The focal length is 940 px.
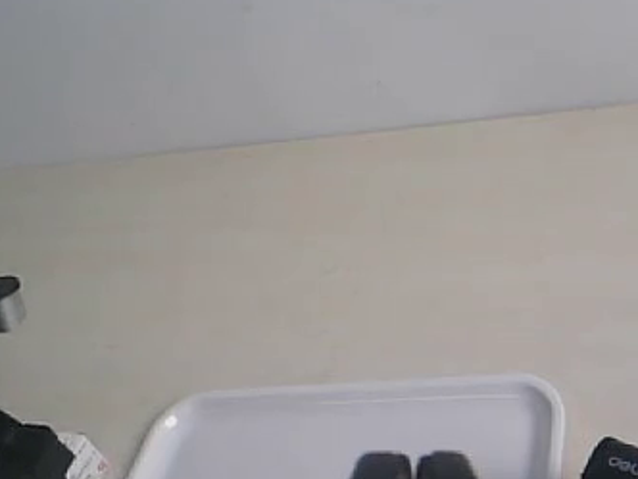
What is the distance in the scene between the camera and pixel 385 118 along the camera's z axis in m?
0.769

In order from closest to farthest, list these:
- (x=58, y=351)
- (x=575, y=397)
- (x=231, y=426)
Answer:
(x=575, y=397) → (x=231, y=426) → (x=58, y=351)

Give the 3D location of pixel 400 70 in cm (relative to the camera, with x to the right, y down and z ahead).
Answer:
(6.3, -13.0, 72.8)

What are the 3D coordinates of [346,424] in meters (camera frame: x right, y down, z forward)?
(0.016, 0.108, 0.554)

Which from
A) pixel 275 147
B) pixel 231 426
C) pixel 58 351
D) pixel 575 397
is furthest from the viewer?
pixel 275 147

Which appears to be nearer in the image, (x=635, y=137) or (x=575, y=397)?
(x=575, y=397)

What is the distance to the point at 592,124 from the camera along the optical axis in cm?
67.3

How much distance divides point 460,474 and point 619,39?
59.2 centimetres

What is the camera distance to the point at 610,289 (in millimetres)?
550

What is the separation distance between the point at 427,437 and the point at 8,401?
1.103ft

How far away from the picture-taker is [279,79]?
0.780 m

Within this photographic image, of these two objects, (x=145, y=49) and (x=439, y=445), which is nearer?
(x=439, y=445)

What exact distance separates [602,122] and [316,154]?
23.9 centimetres

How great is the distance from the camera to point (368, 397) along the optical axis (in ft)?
1.844

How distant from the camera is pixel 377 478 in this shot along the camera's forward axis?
10.7 centimetres

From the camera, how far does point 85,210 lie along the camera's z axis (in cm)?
87.1

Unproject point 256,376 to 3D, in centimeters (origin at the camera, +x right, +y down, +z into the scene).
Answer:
(-4.0, 8.9, 61.9)

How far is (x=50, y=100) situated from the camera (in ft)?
2.936

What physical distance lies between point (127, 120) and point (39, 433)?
0.388 m

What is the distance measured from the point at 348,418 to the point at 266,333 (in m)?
0.113

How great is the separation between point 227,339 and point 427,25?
267 mm

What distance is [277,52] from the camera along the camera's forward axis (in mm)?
760

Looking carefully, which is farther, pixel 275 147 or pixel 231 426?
pixel 275 147
